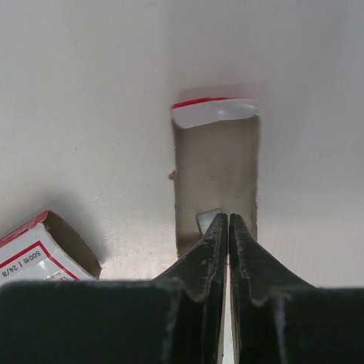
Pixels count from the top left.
How far do the arm's fingertips sit from the pink-red sleeve at x=6, y=266? I need it in centimeters.
Answer: 9.8cm in a straight line.
Is the grey inner tray at x=215, y=163 less than 1cm away from the gripper tips or not?
Answer: Nope
